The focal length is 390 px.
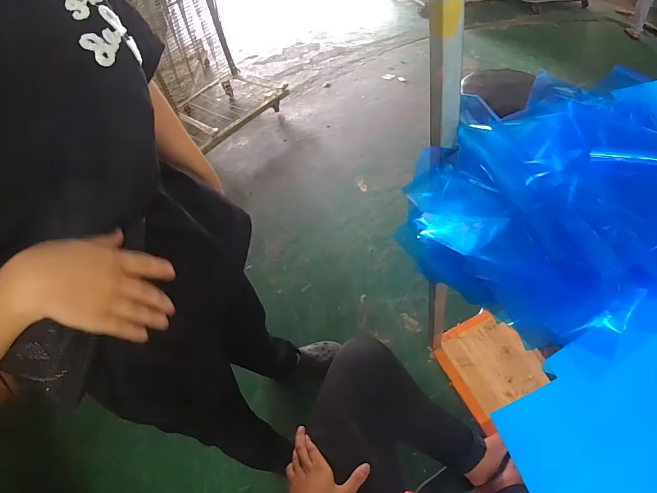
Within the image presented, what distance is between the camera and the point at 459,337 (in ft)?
3.447

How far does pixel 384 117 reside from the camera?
194.6 cm

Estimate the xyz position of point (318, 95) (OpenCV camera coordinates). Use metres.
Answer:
(-0.086, -0.907, 2.244)

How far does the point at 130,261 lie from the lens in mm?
318

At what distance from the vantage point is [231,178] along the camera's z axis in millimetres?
1951

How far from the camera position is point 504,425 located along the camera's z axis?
1.009 feet

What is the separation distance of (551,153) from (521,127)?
6.7 centimetres

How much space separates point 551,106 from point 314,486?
62.0cm

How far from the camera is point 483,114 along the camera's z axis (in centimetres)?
49.9

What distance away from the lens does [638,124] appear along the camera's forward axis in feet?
1.253

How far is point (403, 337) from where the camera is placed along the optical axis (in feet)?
4.039

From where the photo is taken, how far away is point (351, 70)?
7.824 feet

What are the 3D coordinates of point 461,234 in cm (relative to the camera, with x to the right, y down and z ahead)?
(14.8, -1.4, 42.0)

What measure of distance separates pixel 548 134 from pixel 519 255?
0.650 feet

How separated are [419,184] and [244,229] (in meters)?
0.266

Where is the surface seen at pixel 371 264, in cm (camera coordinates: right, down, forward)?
(15.6, 6.7, 143.2)
